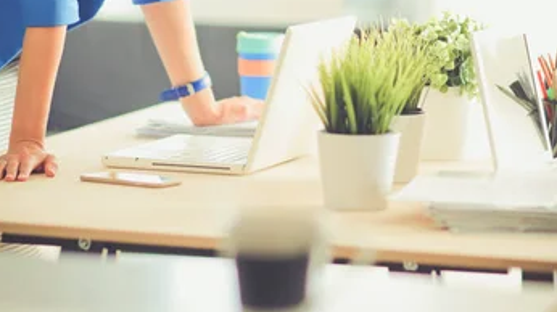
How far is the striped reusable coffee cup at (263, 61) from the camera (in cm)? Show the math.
Edges: (262, 31), (245, 96)
Actual span across the view ≈ 13.3 cm
Span in the image = √((262 − 245)² + (96 − 31)²) = 67 px
Focal length ≈ 1510 px
Depth = focal length × actual span ÷ span in the image = 1510 × 13.3 ÷ 67 = 299.7 cm
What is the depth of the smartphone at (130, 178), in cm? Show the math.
Edges: (82, 174), (180, 183)
Actual span across the view ≈ 14.5 cm
Span in the image = √((180 − 82)² + (183 − 174)²) = 98 px
Depth = focal length × actual span ÷ span in the image = 1510 × 14.5 ÷ 98 = 223.4 cm
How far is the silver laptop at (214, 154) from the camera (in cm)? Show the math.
Edges: (132, 169), (352, 17)
Actual span across the view ≈ 41.7 cm
Span in the image = √((352 − 132)² + (169 − 17)²) = 267 px
Depth = focal length × actual span ÷ span in the image = 1510 × 41.7 ÷ 267 = 235.8 cm
